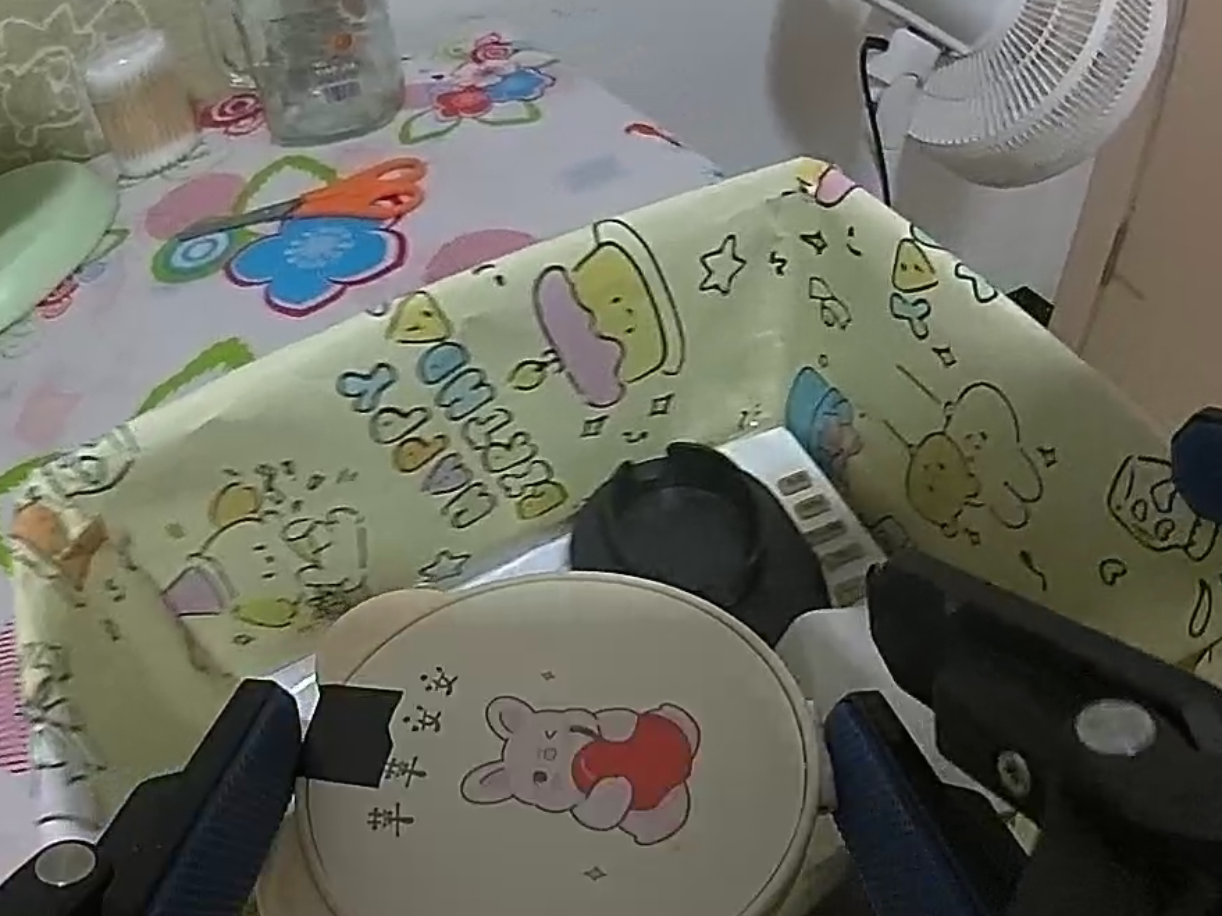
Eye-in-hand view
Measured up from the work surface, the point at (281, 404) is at 9.3cm.
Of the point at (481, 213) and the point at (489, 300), the point at (489, 300) is higher.
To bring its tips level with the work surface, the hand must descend 7.9cm.
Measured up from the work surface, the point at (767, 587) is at 3.9cm.
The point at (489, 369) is 7.8cm above the work surface.
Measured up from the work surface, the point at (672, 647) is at 8.8cm.
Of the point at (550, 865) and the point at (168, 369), the point at (168, 369) is lower.
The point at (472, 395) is 7.3cm above the work surface.
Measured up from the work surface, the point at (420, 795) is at 9.2cm.
